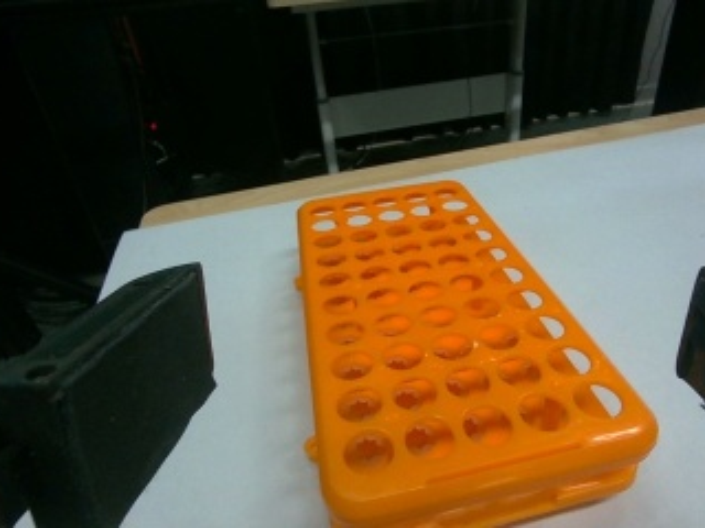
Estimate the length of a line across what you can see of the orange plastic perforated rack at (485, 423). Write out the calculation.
Physical span ~ 12.7 cm
Edge pixels: (310, 360), (598, 348)
Span in pixels = sqrt((598 - 310)**2 + (360 - 348)**2) = 288 px
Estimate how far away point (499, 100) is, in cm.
192.9
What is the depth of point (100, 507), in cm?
6.2
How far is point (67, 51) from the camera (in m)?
1.159
